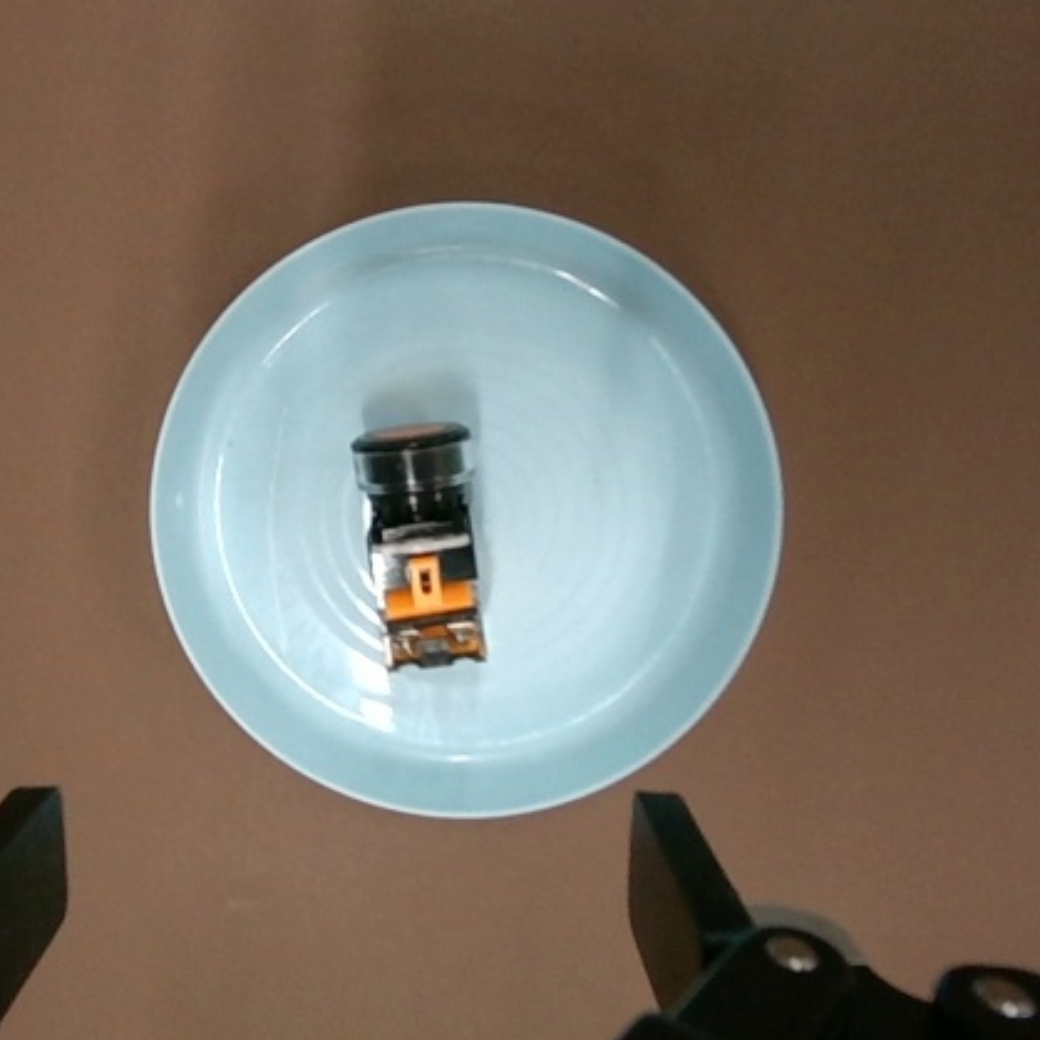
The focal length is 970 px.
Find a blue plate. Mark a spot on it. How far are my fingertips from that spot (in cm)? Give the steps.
Where the fingertips would meet: at (349, 845), depth ~ 16.4 cm
Blue plate: at (505, 321), depth ~ 28.4 cm
Ahead = object depth - fingertip depth = 28.4 - 16.4 = 12.0 cm
Right of the fingertips ~ 3.8 cm
Down from the fingertips ~ -11.0 cm
Distance = sqrt(ahead**2 + right**2 + down**2) = sqrt(12.0**2 + 3.8**2 + (-11.0)**2) = 16.7 cm
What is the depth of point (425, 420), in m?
0.293
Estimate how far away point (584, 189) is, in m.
0.283
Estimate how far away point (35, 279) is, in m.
0.295
